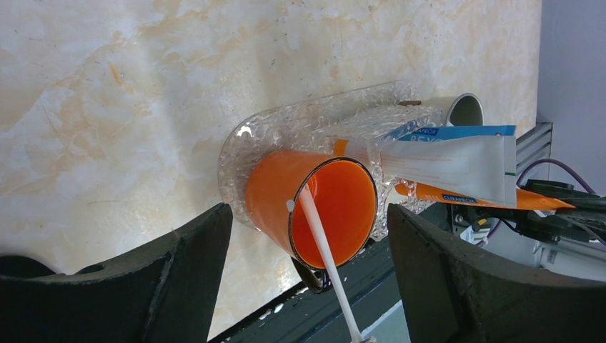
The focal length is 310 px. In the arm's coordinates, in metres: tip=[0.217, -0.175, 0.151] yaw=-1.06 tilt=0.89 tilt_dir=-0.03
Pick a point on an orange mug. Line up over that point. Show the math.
Orange mug: pixel (337, 178)
Spot straight below the gripper: (218, 174)
Offset right in the picture ~ 0.088 m
Offset up in the picture ~ -0.003 m
Picture right, in the arm's axes = (cos(yaw), sin(yaw)) = (cos(-1.06), sin(-1.06)) = (0.489, -0.872)
Picture up, in the arm's axes = (-sin(yaw), cos(yaw)) = (0.872, 0.489)
Move = offset right * picture right + offset up * picture up = 0.088 * (0.489, -0.872) + (-0.003) * (0.872, 0.489) = (0.040, -0.078) m
Target = tip + move = (0.217, -0.175) + (0.040, -0.078) = (0.257, -0.253) m
Distance to move = sqrt(0.040**2 + (-0.078)**2) = 0.088 m
Lined up before moving (within 0.02 m)? 0.088 >= 0.02, so no
